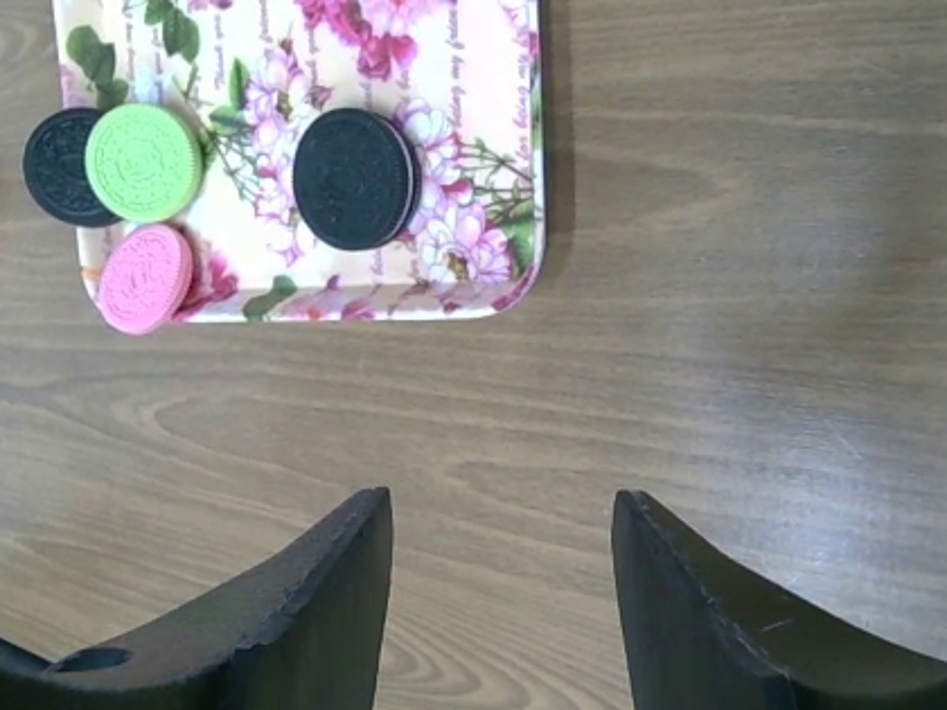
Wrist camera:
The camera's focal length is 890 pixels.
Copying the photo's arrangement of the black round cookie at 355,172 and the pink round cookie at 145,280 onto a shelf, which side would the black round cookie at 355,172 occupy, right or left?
Right.
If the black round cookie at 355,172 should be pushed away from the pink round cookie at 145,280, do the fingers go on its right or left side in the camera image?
Left.
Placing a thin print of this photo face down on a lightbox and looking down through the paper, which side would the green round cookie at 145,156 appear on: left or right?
Right.
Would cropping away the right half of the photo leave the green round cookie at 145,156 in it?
Yes.
